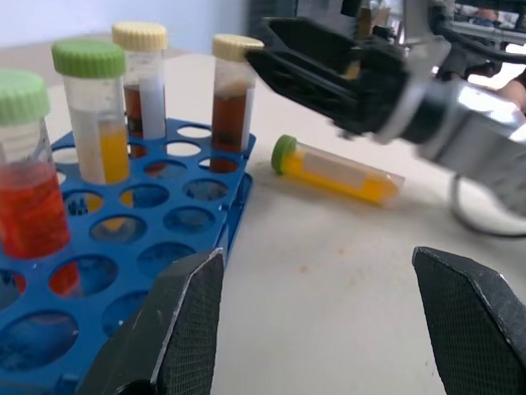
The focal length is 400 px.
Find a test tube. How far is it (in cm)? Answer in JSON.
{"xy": [319, 167], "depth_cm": 34.6}
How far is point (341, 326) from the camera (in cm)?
22.3
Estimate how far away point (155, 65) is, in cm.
26.8
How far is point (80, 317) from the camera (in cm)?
15.3
